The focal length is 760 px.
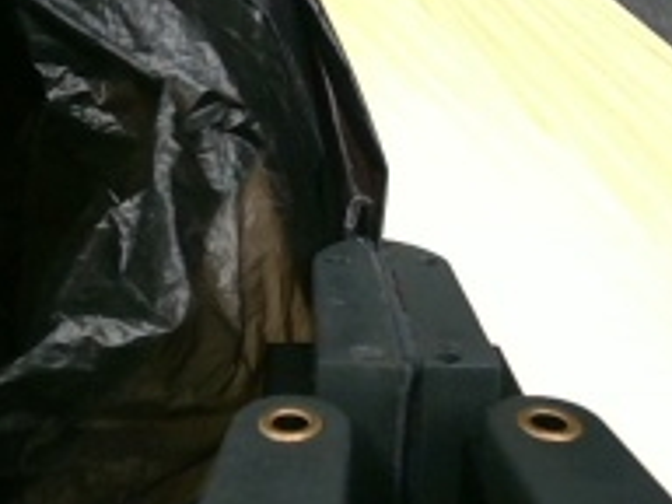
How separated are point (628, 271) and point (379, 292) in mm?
335

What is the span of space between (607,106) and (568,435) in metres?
0.43

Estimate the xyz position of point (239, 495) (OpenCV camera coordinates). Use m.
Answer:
(-0.008, 0.020, 0.062)

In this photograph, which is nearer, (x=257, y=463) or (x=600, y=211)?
(x=257, y=463)

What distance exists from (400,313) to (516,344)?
0.965 ft

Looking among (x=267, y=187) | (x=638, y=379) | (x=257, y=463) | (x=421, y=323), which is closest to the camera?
(x=257, y=463)

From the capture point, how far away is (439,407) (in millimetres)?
82

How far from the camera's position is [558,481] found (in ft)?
0.21

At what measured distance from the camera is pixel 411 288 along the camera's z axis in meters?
0.10

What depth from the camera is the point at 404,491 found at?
0.277 feet

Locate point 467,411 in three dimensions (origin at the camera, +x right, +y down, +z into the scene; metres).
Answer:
(0.014, 0.017, 0.082)

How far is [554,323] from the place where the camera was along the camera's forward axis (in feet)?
1.25

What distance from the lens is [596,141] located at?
1.467 ft

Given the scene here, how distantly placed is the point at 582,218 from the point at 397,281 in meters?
0.34

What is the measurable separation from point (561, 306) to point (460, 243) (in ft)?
0.20

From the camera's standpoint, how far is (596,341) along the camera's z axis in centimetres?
37.7

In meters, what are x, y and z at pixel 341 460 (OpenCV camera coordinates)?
(0.000, 0.018, 0.067)

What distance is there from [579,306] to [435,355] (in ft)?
1.06

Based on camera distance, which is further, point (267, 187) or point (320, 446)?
point (267, 187)

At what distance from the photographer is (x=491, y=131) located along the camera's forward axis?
17.67 inches

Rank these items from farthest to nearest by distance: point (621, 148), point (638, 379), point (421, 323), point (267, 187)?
point (621, 148), point (638, 379), point (267, 187), point (421, 323)

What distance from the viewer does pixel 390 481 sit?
0.08m
